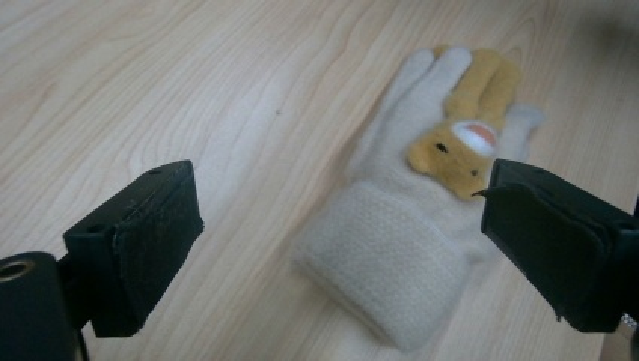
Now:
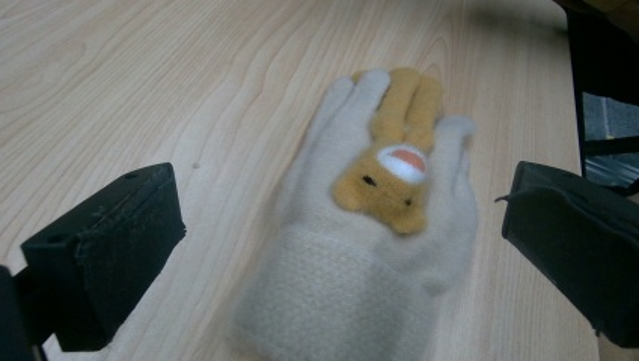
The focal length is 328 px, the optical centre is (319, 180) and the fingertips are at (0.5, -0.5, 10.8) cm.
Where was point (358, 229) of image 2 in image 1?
[421, 193]
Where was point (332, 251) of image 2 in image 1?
[395, 210]
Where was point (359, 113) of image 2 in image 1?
[436, 90]
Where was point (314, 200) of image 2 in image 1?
[385, 164]
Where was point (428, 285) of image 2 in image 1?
[469, 253]
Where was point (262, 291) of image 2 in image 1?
[333, 230]
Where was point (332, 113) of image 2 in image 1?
[409, 85]
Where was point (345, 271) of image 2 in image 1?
[404, 227]
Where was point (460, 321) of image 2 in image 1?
[485, 289]
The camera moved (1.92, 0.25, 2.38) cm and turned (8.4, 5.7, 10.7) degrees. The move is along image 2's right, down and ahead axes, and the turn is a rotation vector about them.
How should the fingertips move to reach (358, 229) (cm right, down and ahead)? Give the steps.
In image 1: (421, 193)
Lens distortion: small
Corrected for the turn = (421, 193) rotated by (-8.4, -5.7, -10.7) degrees = (392, 225)
Parallax in x = 392 - 358 = 34 px
Pixels from centre = 392 - 319 = 73 px
Depth = (focal length · move right - pixels from centre · move ahead) / parallax = (328 · 1.92 - 73 · 2.38) / 34 = (629.76 - 173.74) / 34 = 456.02 / 34 = 13.4 cm
Right of the camera = (x - centre x) · depth / focal length = (358 - 319) · 13.4 / 328 = 1.6 cm
Down from the camera = (y - centre y) · depth / focal length = (229 - 180) · 13.4 / 328 = 2.0 cm
From the fingertips = (right, down, depth) - fingertips = (1.6, 2.0, 13.4) - (0.5, -0.5, 10.8) = (1.1, 2.5, 2.6) cm
Between the fingers? no
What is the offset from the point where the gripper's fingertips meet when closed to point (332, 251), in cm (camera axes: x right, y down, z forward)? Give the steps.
In image 1: (395, 210)
Lens distortion: small
Corrected for the turn = (395, 210) rotated by (-8.4, -5.7, -10.7) degrees = (371, 246)
Parallax in x = 371 - 332 = 39 px
Pixels from centre = 371 - 319 = 52 px
Depth = (focal length · move right - pixels from centre · move ahead) / parallax = (328 · 1.92 - 52 · 2.38) / 39 = (629.76 - 123.76) / 39 = 506 / 39 = 13.0 cm
Right of the camera = (x - centre x) · depth / focal length = (332 - 319) · 13.0 / 328 = 0.5 cm
Down from the camera = (y - centre y) · depth / focal length = (251 - 180) · 13.0 / 328 = 2.8 cm
From the fingertips = (right, down, depth) - fingertips = (0.5, 2.8, 13.0) - (0.5, -0.5, 10.8) = (0.0, 3.3, 2.2) cm
Between the fingers? no
